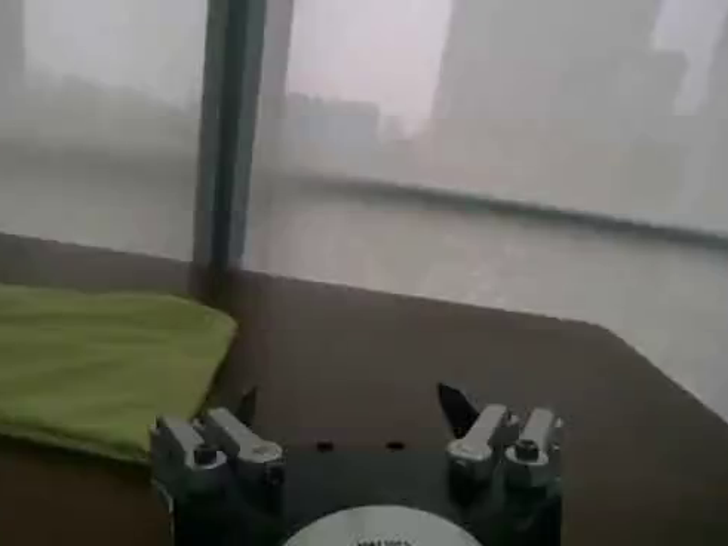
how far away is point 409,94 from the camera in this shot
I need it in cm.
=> 65.7 cm
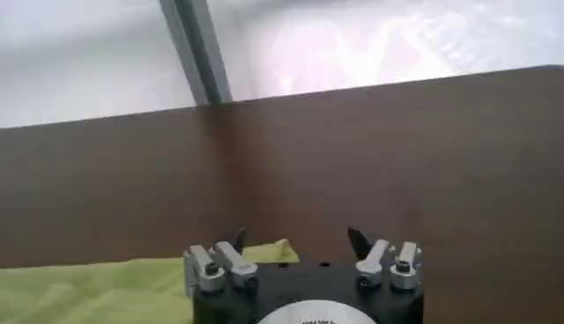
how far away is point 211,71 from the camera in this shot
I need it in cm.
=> 67.5 cm
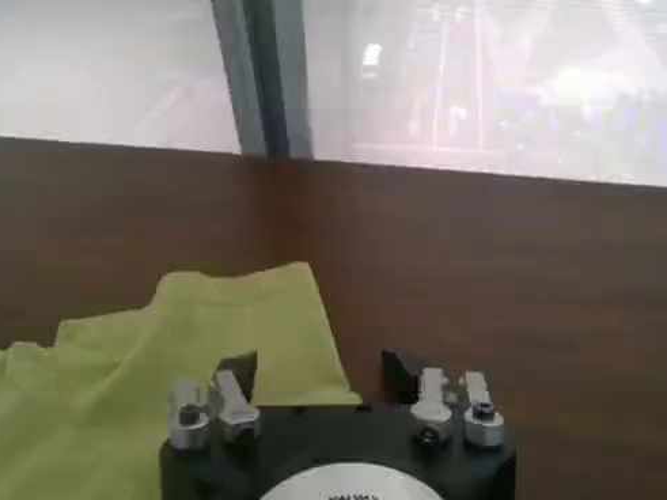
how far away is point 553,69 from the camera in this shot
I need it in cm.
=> 36.3 cm
